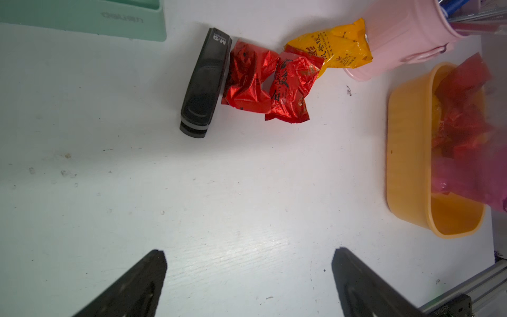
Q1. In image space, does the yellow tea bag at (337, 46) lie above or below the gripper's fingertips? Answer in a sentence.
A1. The yellow tea bag at (337, 46) appears above the gripper's fingertips in the picture.

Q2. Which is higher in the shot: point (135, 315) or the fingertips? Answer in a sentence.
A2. In the shot, the fingertips appear higher than point (135, 315).

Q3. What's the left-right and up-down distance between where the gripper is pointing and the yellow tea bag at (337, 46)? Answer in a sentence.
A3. The alignment correction needed for the yellow tea bag in the end effector's frame is 0.11 m to the right and 0.10 m up.

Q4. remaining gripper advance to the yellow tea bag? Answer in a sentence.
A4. Along where the gripper points, the separation between its tips and the yellow tea bag is 0.19 m.

